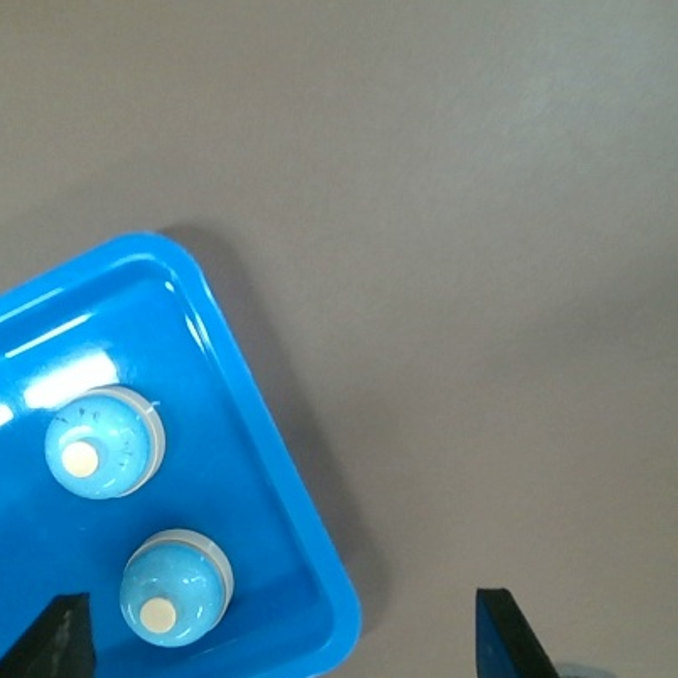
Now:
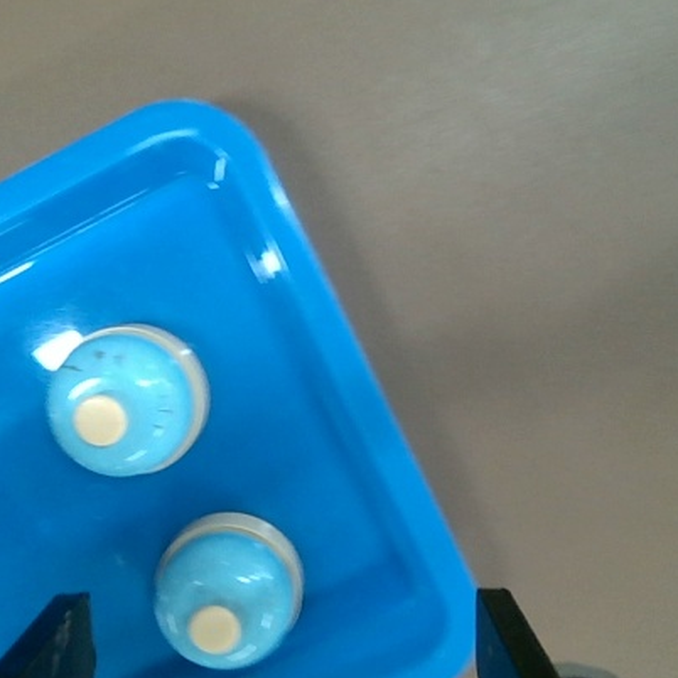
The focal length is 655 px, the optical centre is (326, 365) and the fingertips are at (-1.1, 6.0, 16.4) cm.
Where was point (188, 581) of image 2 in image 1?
[143, 578]
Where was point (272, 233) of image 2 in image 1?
[206, 327]
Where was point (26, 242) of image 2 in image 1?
[33, 327]
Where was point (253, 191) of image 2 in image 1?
[193, 297]
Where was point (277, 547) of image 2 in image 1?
[212, 556]
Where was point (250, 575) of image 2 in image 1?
[189, 577]
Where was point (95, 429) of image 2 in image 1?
[76, 465]
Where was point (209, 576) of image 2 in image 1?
[158, 575]
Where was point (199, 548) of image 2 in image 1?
[153, 555]
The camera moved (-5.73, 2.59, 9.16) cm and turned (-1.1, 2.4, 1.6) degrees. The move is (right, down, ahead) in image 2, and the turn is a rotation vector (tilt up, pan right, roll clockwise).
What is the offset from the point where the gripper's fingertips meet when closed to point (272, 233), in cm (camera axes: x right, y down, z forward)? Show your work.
Match in image 1: (206, 327)
Lens distortion: small
With the camera's turn undone = (206, 327) rotated by (1.1, -2.4, -1.6) degrees = (176, 318)
Parallax in x = 176 - 272 = -96 px
Pixels from centre = 176 - 326 = -150 px
Depth = (focal length × move right - pixels from centre × move ahead) / parallax = (655 × (-5.73) - (-150) × 9.16) / (-96) = (-3753.15 - (-1374)) / (-96) = -2379.15 / (-96) = 24.8 cm
Right of the camera = (x - centre x) × depth / focal length = (272 - 326) × 24.8 / 655 = -2.0 cm
Down from the camera = (y - centre y) × depth / focal length = (233 - 365) × 24.8 / 655 = -5.0 cm
From the fingertips = (right, down, depth) - fingertips = (-2.0, -5.0, 24.8) - (-1.1, 6.0, 16.4) = (-0.9, -11.0, 8.4) cm
Between the fingers? no
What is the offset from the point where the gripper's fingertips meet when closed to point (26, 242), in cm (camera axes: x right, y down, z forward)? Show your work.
Match in image 1: (33, 327)
Lens distortion: small
With the camera's turn undone = (33, 327) rotated by (1.1, -2.4, -1.6) degrees = (-2, 322)
Parallax in y = 322 - 242 = 80 px
Pixels from centre = 322 - 365 = -43 px
Depth = (focal length × move down - pixels from centre × move ahead) / parallax = (655 × 2.59 - (-43) × 9.16) / 80 = (1696.45 - (-393.88)) / 80 = 2090.33 / 80 = 26.1 cm
Right of the camera ≈ -12.1 cm
Down from the camera ≈ -5.0 cm
From the fingertips = (right, down, depth) - fingertips = (-12.1, -5.0, 26.1) - (-1.1, 6.0, 16.4) = (-11.0, -11.0, 9.7) cm
Between the fingers? no
